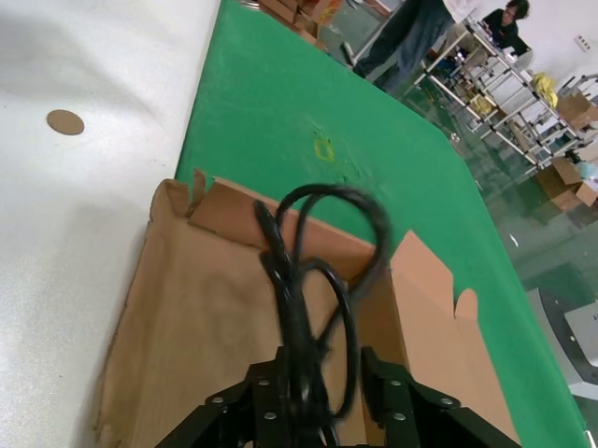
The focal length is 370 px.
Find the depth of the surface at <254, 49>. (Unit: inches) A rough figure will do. It's about 21 in away.
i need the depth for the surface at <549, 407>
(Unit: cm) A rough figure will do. It's about 47 cm away.
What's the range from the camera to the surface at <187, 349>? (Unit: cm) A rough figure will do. Its depth is about 24 cm.
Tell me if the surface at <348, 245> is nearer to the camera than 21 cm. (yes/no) no
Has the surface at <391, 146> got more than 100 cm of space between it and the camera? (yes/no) no
